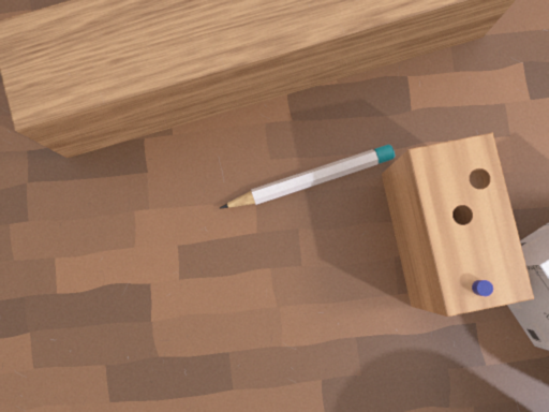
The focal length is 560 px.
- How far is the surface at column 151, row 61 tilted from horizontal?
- Around 0 deg.
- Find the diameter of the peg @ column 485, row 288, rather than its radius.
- Around 0.7 cm.
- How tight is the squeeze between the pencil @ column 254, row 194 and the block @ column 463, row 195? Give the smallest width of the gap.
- Around 0.5 cm.
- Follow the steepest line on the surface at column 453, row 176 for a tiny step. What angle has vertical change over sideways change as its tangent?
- Around 0 deg.
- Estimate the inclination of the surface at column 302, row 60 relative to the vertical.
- Around 0 deg.
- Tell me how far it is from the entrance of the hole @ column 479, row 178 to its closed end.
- Around 0.9 cm.
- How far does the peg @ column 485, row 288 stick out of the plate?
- Around 0.7 cm.
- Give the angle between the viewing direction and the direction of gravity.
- Around 6 deg.
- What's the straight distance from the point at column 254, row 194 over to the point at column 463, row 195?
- Around 11.4 cm.
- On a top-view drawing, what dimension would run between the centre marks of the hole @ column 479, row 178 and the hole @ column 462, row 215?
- Around 1.9 cm.
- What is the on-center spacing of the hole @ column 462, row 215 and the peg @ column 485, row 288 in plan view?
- Around 3.3 cm.
